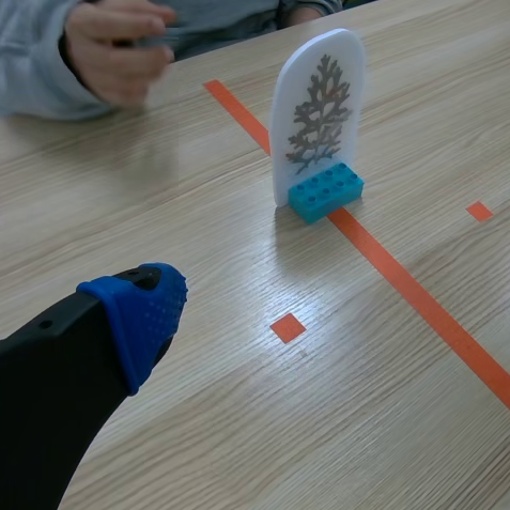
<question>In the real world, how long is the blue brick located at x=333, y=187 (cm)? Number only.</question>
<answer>6.6</answer>
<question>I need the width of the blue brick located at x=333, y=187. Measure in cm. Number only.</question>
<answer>3.7</answer>
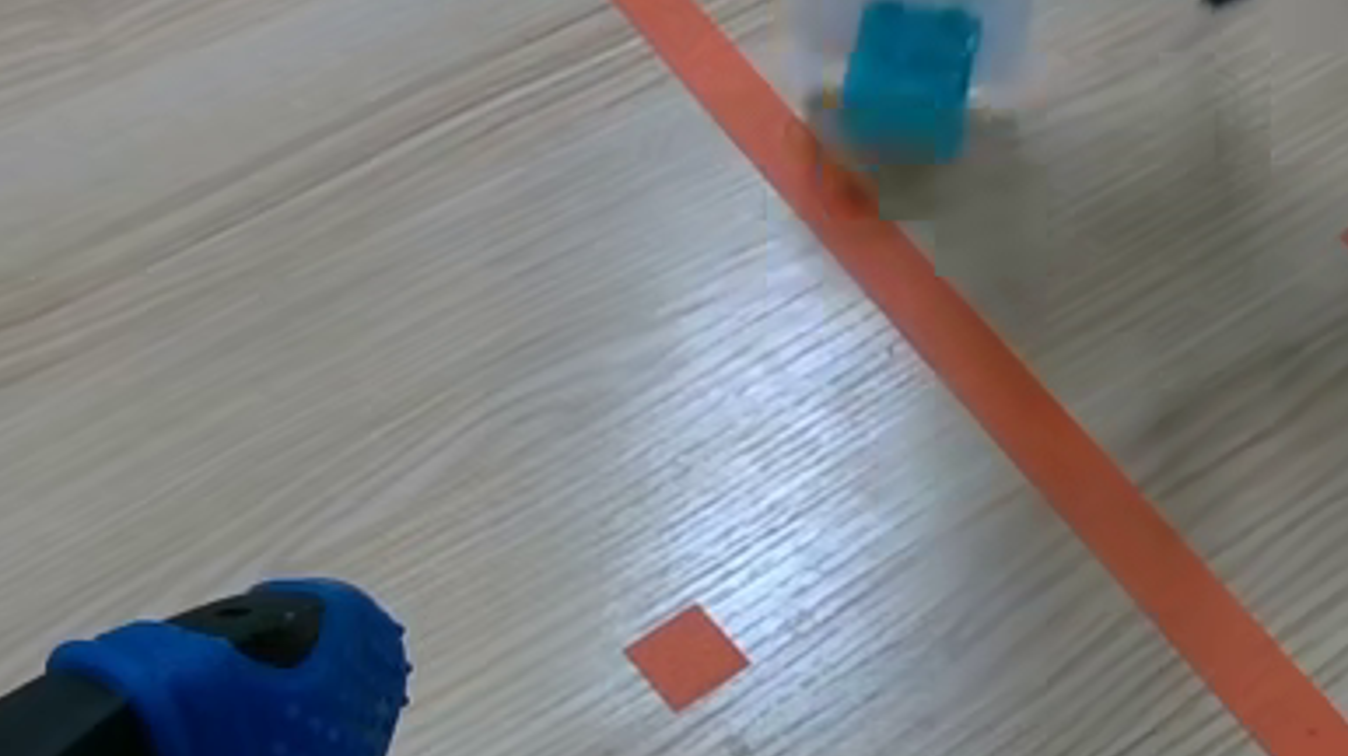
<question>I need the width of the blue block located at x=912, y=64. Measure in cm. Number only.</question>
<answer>3.0</answer>
